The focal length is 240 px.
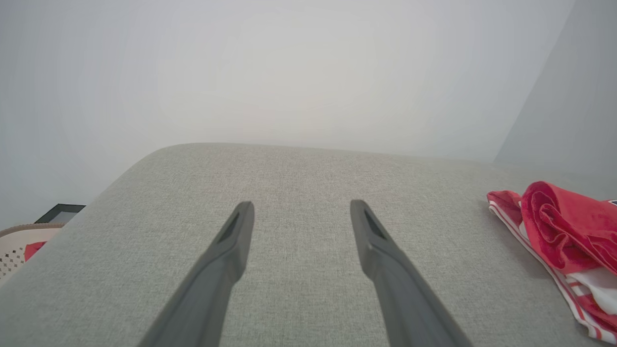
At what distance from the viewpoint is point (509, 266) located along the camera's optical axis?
248 mm

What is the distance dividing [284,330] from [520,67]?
793mm

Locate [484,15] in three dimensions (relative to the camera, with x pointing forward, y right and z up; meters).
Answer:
(0.528, 0.404, 0.365)

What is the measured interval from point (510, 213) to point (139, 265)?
16.37 inches

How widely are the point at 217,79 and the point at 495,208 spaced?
2.020 ft

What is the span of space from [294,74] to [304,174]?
0.33 m

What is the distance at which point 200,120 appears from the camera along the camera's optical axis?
2.111 feet

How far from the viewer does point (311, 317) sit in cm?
19.7

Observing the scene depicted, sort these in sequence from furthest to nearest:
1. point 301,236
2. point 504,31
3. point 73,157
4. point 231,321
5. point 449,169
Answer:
point 73,157 → point 504,31 → point 449,169 → point 301,236 → point 231,321

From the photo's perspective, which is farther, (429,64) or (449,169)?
(429,64)

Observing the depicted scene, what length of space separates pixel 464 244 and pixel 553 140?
2.403 feet

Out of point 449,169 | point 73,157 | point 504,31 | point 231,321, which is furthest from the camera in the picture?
point 73,157

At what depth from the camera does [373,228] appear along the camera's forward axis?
8.9cm

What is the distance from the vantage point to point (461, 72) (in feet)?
1.95

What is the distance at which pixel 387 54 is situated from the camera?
0.57 metres

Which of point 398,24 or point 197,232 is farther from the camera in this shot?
point 398,24

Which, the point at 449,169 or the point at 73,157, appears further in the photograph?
the point at 73,157

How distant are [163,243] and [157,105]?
51.4 cm

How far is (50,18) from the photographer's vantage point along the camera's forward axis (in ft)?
1.65

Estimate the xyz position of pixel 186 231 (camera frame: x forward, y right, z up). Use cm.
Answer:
(26.4, -13.4, -6.4)

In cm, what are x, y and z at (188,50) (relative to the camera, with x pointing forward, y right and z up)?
(55.4, -28.4, 29.4)

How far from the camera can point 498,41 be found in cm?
55.8

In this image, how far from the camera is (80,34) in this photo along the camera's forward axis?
1.726ft
